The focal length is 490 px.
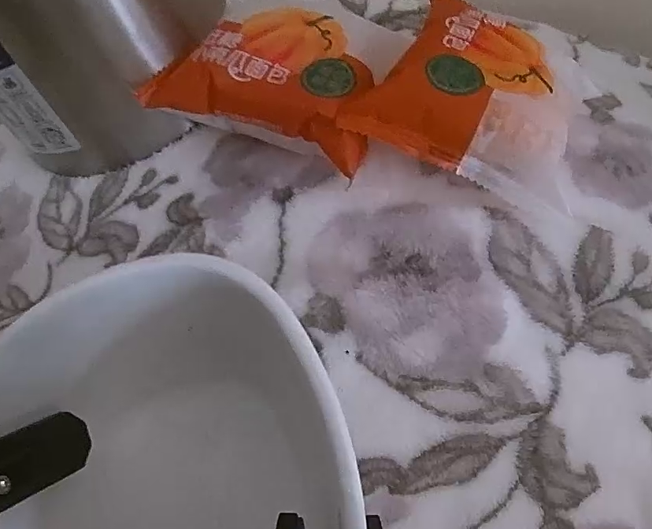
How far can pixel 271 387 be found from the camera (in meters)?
0.13

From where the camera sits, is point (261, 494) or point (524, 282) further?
point (524, 282)

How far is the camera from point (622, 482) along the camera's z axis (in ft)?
0.43

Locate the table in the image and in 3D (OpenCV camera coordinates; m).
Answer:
(590, 397), at (0.093, 0.041, 0.148)

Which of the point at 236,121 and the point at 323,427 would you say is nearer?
the point at 323,427

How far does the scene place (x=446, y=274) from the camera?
0.17 m

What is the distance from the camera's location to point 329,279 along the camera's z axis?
0.17 m

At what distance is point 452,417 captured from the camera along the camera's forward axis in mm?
149

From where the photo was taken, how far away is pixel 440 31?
0.585 feet

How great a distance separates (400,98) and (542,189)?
0.06 m

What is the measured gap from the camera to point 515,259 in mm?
172

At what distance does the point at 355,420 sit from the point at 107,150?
0.16 m

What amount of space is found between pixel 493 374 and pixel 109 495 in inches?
5.34

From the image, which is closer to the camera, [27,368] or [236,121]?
[27,368]

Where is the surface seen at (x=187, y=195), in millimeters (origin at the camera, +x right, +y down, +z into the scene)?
(-58, -32, 203)

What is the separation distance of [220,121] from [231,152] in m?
0.02

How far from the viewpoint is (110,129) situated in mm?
197

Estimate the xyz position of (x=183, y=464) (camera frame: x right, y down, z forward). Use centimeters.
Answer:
(-4.6, 6.2, 13.9)
